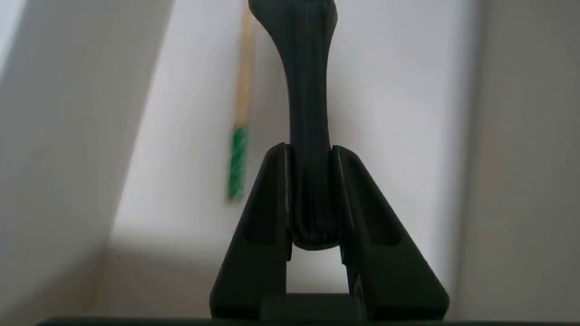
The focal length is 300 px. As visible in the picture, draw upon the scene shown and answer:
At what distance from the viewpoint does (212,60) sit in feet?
1.004

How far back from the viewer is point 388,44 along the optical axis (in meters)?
0.289

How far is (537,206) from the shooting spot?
19.5 cm

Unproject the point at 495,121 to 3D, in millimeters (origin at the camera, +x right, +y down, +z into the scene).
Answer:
(171, -34, 244)

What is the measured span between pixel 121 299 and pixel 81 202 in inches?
4.10

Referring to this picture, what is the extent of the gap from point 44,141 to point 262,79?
18.5cm

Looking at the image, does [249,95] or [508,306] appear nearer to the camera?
[508,306]

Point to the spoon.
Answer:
[306,91]

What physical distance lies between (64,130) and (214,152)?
0.393 ft

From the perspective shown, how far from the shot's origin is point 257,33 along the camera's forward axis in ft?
0.999

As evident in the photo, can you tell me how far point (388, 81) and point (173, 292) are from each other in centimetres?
28.6

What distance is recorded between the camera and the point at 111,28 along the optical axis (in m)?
0.245

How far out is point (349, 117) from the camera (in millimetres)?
283

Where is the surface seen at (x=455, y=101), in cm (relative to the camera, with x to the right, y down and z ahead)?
(15.5, -5.6, 27.4)

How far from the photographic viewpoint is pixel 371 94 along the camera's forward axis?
284 millimetres

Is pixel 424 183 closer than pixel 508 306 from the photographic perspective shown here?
No

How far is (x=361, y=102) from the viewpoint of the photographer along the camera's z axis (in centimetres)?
28.4
